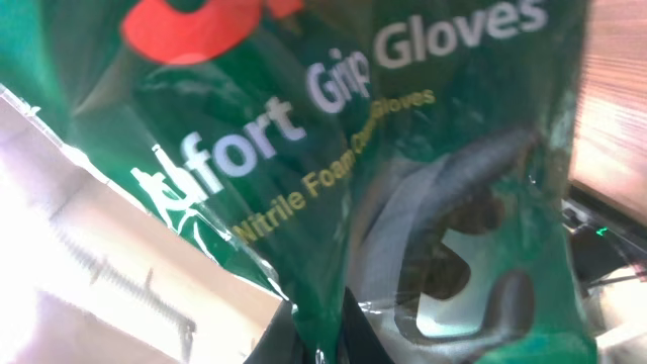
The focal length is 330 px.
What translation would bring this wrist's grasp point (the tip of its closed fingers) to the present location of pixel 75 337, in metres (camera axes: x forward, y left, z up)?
(1.543, 1.237, -0.755)

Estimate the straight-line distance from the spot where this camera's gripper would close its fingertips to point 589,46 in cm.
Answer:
36.8

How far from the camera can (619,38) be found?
0.275 m

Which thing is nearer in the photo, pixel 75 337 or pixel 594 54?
pixel 594 54

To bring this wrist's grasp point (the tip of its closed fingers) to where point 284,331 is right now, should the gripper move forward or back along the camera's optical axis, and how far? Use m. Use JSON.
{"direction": "back", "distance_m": 0.028}

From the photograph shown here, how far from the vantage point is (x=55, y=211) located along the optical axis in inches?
75.76

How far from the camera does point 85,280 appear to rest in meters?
1.826

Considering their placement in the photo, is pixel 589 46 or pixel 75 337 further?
pixel 75 337

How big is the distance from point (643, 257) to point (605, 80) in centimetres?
23.3

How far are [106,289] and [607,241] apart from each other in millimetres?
2243

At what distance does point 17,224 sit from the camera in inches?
68.23

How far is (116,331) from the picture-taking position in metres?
1.791

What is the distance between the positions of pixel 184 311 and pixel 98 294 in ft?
1.755

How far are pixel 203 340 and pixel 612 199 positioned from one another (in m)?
2.311

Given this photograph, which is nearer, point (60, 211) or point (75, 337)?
point (75, 337)

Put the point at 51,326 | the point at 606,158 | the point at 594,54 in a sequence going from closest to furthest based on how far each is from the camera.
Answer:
the point at 594,54 → the point at 606,158 → the point at 51,326

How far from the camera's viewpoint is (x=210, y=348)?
2.146 metres

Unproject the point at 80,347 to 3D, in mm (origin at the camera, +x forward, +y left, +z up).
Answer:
(1630, 1206, -837)

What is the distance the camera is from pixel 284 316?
0.071 metres

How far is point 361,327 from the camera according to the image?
0.221ft

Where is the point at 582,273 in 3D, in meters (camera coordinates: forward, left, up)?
(0.419, -0.338, -0.120)

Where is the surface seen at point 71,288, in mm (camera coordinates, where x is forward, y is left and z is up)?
(1750, 1344, -582)

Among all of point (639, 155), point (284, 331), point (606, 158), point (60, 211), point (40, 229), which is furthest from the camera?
point (60, 211)

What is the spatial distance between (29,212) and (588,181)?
2424 millimetres

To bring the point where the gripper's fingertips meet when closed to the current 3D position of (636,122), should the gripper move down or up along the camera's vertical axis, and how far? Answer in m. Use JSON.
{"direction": "up", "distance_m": 0.090}

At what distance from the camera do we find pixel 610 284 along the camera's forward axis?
0.421 meters
